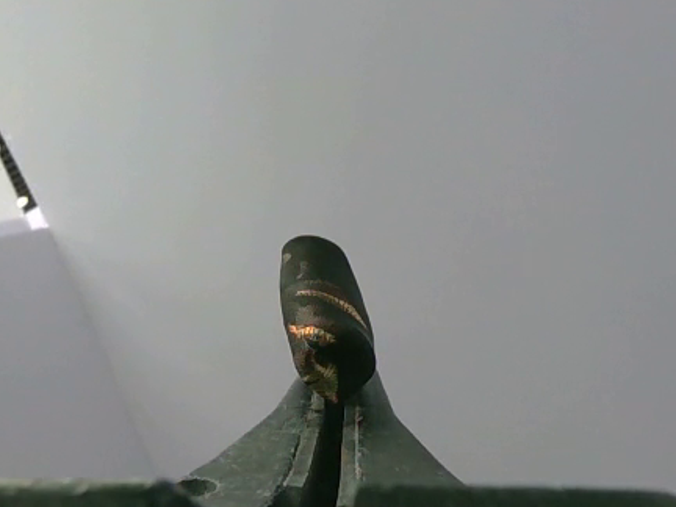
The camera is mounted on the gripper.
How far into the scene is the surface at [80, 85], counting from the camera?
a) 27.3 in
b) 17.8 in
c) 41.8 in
a)
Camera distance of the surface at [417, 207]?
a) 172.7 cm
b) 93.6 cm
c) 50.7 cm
c)
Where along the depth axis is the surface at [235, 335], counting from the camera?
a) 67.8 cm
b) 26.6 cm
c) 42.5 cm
a)
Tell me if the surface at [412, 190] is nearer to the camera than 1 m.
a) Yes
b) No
a)
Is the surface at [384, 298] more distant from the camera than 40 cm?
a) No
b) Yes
b)
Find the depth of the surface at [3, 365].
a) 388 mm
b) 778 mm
b)
